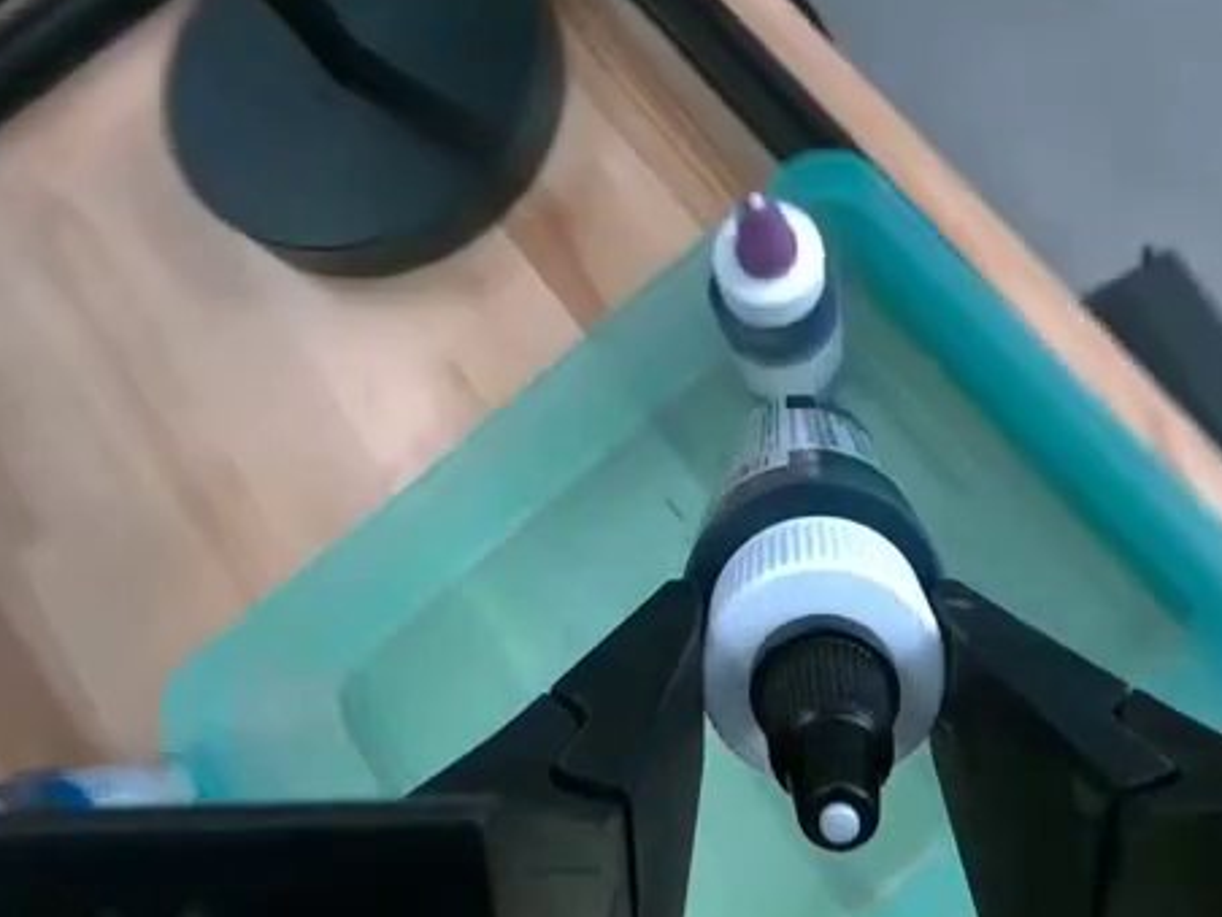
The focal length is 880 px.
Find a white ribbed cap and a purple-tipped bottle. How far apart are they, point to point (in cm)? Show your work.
White ribbed cap: pixel (820, 566), depth ≈ 8.9 cm
Purple-tipped bottle: pixel (771, 298), depth ≈ 21.2 cm
Offset across the image ≈ 5.1 cm
Depth offset = 21.2 - 8.9 = 12.3 cm
Distance = √(offset across the image² + depth offset²) = √(5.1² + 12.3²) = 13.3 cm
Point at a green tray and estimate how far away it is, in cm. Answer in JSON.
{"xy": [377, 666], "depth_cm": 30.9}
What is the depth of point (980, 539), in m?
0.29
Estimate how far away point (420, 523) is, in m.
0.26
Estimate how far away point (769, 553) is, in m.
0.09
